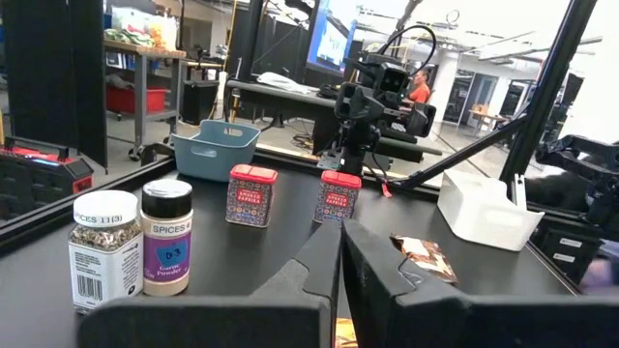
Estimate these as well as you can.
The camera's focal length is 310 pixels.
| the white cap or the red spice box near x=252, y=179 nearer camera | the white cap |
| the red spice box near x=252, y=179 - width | 6.5 cm |
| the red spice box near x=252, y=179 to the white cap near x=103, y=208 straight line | 21.9 cm |
